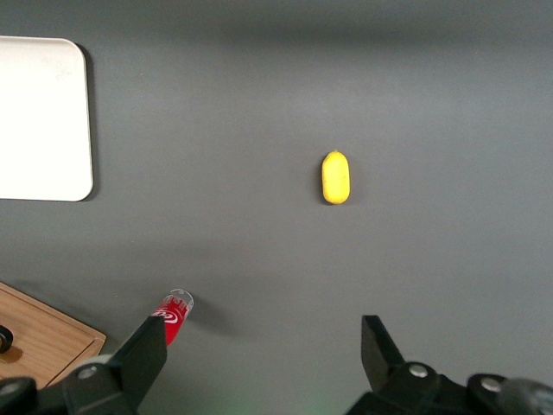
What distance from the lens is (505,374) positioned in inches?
25.99

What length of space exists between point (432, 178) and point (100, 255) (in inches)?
24.31

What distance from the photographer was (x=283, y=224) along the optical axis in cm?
60.1

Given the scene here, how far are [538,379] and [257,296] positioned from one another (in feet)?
1.93

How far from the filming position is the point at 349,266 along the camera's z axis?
0.62 meters

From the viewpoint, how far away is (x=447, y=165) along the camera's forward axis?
58.4 cm

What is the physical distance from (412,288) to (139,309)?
518 millimetres

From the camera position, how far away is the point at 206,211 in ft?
1.96

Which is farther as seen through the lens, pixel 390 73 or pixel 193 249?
pixel 193 249

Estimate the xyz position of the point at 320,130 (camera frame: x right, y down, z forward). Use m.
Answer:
(0.069, -0.132, 0.572)

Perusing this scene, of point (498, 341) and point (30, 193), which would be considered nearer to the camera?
point (30, 193)

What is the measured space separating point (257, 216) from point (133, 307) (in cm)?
29.5

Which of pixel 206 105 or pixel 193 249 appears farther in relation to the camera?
pixel 193 249

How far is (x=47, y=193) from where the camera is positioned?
58.6cm

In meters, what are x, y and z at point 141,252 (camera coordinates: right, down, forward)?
(-0.256, 0.083, 0.610)

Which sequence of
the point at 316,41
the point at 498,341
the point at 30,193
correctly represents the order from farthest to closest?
the point at 498,341, the point at 30,193, the point at 316,41

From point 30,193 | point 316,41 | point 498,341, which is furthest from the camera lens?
point 498,341

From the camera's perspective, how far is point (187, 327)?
637 millimetres

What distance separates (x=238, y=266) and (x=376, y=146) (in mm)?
327

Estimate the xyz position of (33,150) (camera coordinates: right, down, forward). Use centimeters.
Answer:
(-43.0, -10.1, 57.3)

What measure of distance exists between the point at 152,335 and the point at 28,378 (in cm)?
4.0

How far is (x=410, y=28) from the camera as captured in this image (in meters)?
0.54

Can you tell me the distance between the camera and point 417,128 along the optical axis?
1.878 ft
